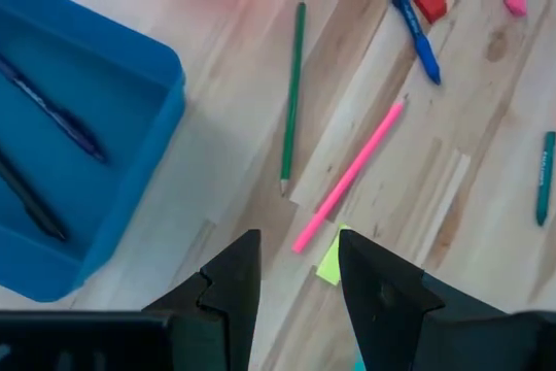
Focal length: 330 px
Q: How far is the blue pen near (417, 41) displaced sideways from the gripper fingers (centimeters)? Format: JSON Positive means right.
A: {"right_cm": 12.1}
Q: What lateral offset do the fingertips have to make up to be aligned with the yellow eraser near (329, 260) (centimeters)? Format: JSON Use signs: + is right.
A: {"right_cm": 3.7}
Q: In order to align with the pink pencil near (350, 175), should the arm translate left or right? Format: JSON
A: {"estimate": "right"}
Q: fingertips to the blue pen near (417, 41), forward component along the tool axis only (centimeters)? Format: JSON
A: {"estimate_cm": 23.8}
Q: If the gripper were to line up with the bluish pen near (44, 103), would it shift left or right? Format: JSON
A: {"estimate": "left"}
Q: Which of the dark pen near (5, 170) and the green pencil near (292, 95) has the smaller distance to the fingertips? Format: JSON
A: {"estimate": "green pencil"}
